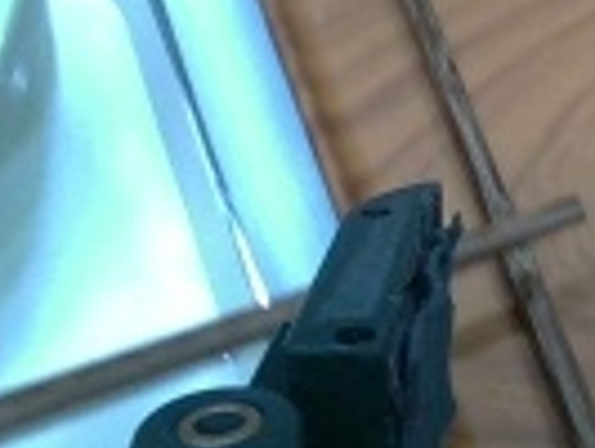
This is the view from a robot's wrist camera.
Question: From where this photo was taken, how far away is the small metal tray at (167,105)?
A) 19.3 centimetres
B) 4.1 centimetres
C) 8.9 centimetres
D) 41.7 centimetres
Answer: A

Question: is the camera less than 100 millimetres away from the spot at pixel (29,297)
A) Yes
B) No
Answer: B

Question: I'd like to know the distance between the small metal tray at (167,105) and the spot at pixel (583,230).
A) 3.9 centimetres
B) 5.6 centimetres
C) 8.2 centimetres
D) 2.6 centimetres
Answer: C

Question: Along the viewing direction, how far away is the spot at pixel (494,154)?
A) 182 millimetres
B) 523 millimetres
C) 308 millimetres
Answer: A

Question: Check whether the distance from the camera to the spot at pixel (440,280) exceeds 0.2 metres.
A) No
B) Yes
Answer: A

